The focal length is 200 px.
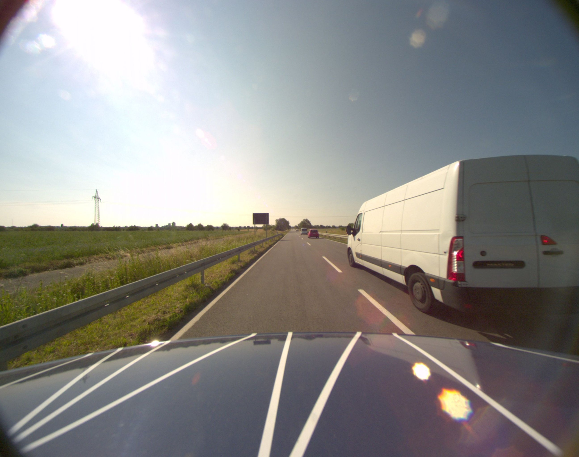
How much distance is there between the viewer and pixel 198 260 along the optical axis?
9754 mm

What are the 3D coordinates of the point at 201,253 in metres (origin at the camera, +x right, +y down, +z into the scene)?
(-4.60, 1.16, 10.54)

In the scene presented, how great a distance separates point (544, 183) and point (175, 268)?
30.9 feet

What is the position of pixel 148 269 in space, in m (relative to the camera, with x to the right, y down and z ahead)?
(-4.41, 1.20, 6.33)

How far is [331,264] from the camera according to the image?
928cm

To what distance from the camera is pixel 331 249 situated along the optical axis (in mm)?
15678

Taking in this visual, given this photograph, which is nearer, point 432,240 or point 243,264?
point 432,240

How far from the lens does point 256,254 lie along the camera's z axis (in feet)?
41.2

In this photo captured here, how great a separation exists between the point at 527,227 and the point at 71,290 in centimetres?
810

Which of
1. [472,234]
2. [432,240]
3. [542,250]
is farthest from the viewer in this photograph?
[432,240]

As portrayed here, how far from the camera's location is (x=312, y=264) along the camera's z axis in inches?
369

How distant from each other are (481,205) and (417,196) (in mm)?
1356

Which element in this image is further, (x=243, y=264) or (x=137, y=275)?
(x=243, y=264)

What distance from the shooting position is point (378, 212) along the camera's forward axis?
209 inches

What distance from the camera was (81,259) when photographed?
33.0 ft

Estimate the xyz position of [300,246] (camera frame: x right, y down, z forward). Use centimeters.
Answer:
(92, 148, 1874)

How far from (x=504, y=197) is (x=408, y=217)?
1.78m

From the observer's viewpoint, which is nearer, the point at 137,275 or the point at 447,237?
the point at 447,237

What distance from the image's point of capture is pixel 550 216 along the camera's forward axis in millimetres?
1733

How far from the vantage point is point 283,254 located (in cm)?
1316

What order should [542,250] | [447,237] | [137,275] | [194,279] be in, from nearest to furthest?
[542,250], [447,237], [194,279], [137,275]

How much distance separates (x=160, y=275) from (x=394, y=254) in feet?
22.6

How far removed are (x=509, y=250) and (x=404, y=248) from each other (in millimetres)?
1899
